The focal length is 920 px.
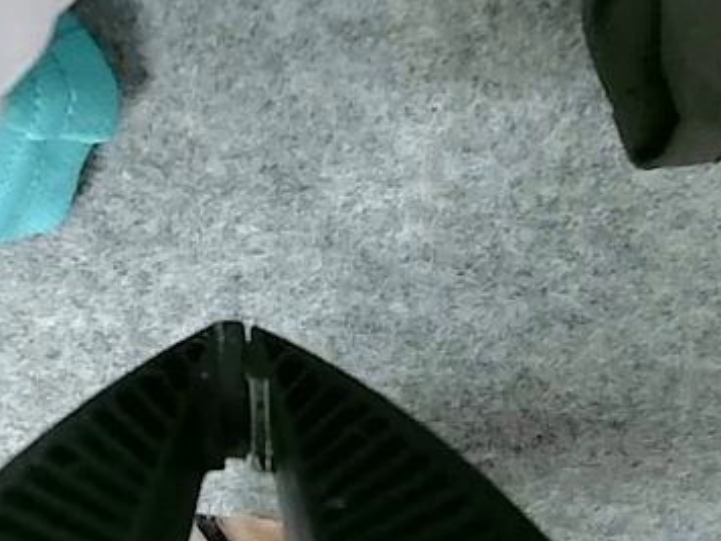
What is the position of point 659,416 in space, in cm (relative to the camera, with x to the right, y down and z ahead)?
(6.6, 3.2, 21.4)

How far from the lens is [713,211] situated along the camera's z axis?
0.178 meters

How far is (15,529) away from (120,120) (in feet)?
0.274

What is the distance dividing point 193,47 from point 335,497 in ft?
0.270

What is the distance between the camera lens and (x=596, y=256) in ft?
0.600

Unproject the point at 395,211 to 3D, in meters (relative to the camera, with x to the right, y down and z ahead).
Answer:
(0.007, -0.011, 0.172)

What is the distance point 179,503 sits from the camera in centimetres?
10.8

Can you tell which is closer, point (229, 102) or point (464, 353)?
point (229, 102)

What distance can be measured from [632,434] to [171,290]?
0.110m

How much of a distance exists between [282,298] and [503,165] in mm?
51

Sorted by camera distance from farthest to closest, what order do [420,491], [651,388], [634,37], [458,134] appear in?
[651,388] → [458,134] → [634,37] → [420,491]

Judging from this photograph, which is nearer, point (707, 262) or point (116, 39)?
point (116, 39)

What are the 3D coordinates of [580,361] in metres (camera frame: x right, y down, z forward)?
(0.046, 0.019, 0.201)

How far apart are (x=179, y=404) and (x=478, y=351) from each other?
0.096 metres

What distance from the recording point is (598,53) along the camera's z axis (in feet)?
0.426

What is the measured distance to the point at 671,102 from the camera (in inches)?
4.96

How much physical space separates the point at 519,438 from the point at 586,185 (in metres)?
0.070

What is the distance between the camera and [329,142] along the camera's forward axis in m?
0.161

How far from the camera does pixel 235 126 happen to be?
158 millimetres

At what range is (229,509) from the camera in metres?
0.228

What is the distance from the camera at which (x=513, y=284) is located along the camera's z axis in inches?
7.33

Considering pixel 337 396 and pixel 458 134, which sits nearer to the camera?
pixel 337 396

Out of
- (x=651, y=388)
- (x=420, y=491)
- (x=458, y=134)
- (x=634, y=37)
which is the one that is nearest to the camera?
(x=420, y=491)
